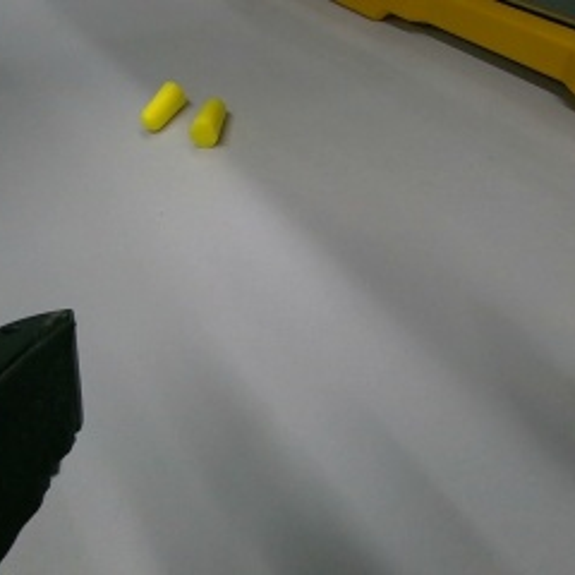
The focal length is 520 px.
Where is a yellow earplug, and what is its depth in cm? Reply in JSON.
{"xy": [168, 101], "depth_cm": 24.0}
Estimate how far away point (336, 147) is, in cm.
21.9
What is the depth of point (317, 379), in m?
0.155
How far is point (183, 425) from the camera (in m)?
0.152
